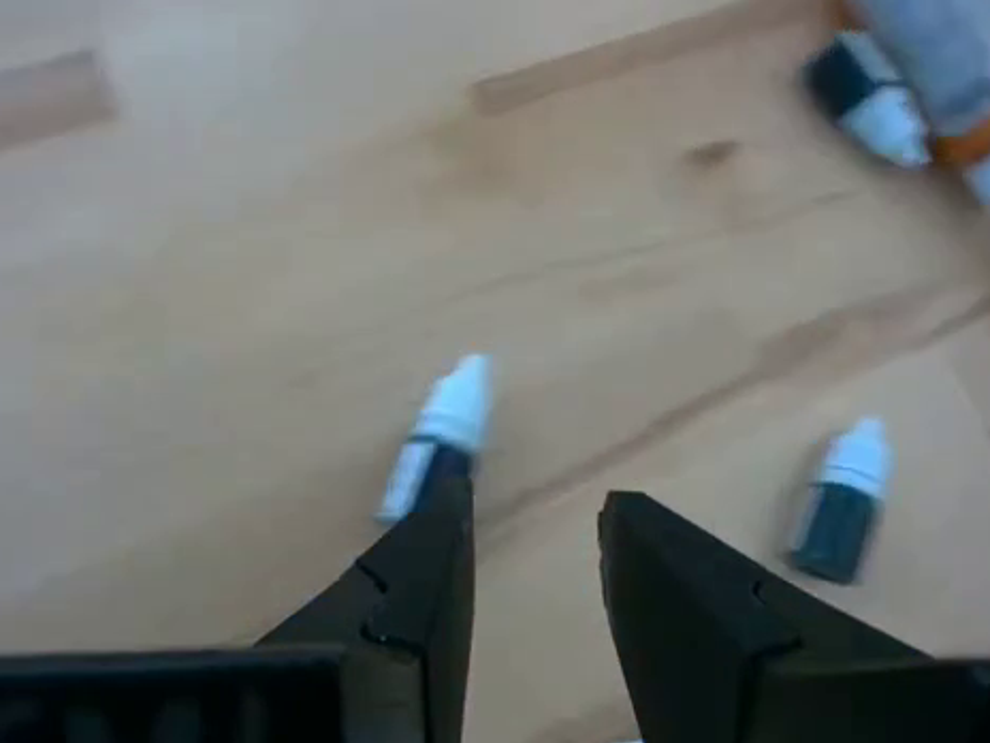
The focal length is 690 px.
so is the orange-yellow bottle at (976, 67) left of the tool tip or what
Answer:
no
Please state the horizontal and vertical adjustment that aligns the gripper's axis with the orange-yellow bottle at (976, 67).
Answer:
0.143 m to the right, 0.077 m up
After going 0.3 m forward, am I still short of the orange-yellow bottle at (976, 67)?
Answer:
no
